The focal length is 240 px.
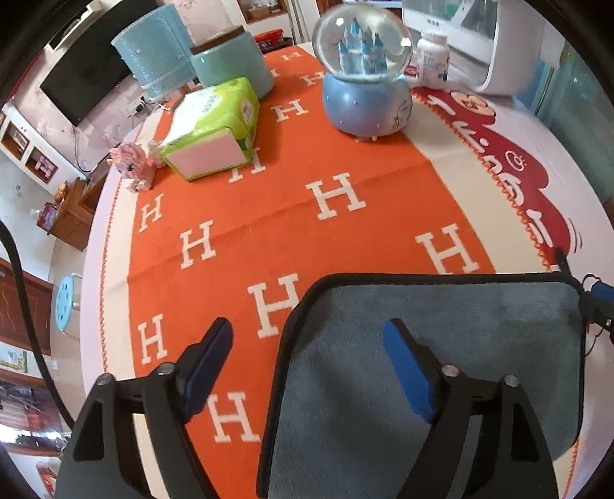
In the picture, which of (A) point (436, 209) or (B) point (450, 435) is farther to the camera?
(A) point (436, 209)

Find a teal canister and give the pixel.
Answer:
(230, 61)

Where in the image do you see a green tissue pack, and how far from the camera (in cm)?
(212, 130), 20.6 cm

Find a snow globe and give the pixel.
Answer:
[364, 76]

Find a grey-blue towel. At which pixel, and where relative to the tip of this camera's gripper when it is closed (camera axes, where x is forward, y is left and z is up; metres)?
[480,333], offset (0.005, -0.132, -0.021)

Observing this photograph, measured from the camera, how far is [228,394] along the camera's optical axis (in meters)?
0.17

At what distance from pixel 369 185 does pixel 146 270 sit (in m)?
0.27

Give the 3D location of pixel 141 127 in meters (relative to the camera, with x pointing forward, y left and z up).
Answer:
(0.435, 0.432, 0.349)

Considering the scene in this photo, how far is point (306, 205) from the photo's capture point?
21.7 cm

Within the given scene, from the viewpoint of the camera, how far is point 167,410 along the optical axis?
2.05 inches

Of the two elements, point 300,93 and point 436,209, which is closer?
point 436,209

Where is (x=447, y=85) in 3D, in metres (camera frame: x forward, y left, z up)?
(0.246, -0.226, 0.279)

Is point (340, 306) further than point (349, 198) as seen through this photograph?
No

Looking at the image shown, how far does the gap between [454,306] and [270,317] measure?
144mm

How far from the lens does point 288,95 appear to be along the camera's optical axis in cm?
30.4

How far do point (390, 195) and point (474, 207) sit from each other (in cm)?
8.6

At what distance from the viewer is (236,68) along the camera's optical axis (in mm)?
244

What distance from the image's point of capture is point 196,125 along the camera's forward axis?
0.691 feet

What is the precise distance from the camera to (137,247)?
0.26 m

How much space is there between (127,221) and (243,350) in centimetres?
27.9

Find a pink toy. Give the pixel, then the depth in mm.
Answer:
(134,165), 260 mm

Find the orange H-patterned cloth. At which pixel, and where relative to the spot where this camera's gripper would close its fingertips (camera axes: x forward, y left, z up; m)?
(269,207), offset (0.095, 0.035, 0.086)

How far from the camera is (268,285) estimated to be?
0.20 metres
